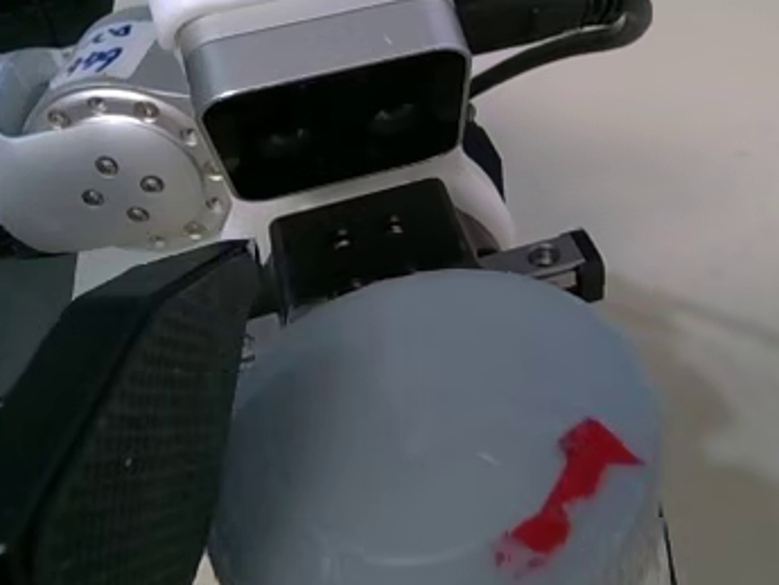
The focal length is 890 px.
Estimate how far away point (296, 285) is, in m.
0.15
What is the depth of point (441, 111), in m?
0.14
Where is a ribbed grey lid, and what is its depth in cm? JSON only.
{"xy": [405, 418], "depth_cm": 8.9}
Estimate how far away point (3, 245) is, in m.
0.24
